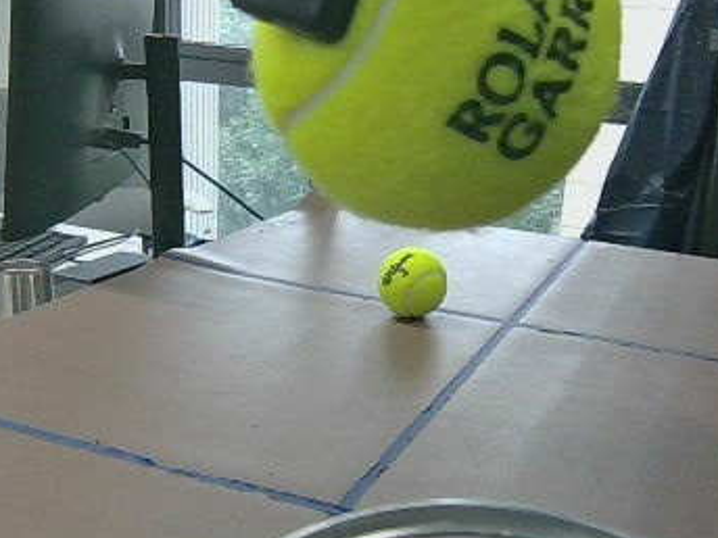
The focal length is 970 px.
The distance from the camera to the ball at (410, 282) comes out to 91.4 cm.
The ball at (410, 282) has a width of 6.6 cm.
